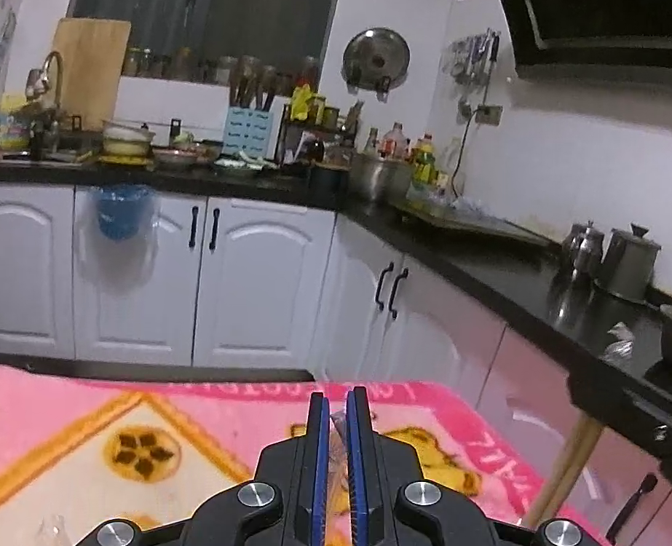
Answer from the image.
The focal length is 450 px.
Is the pink blanket at 54,458 nearer to the camera than the spot at pixel 482,263, or the other way round?
pink blanket at 54,458

The spot at pixel 468,194: more than 0.81 m from the lens or not? (yes/no)
yes

How far is the spot at pixel 269,315 from me, looking through this camera (metres)? Digits only.
1.47

